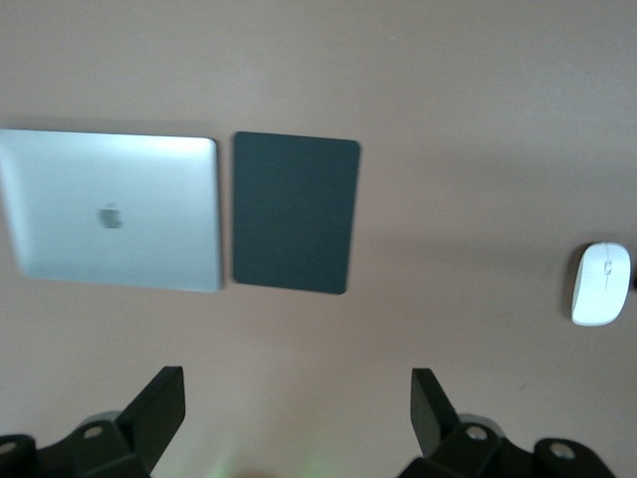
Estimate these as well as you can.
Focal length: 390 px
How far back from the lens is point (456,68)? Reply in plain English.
Depth: 0.442 meters.
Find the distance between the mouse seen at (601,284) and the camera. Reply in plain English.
The camera is 0.477 meters from the mouse seen at (601,284).
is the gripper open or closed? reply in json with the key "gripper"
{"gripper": "open"}
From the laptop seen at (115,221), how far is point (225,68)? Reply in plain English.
0.254 meters
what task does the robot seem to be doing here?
it's not certain, but it may be about to move the mouse onto the dark mouse pad next to the laptop.
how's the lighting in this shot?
it's a bit dim and uneven, with soft shadows and some glare on the surface.
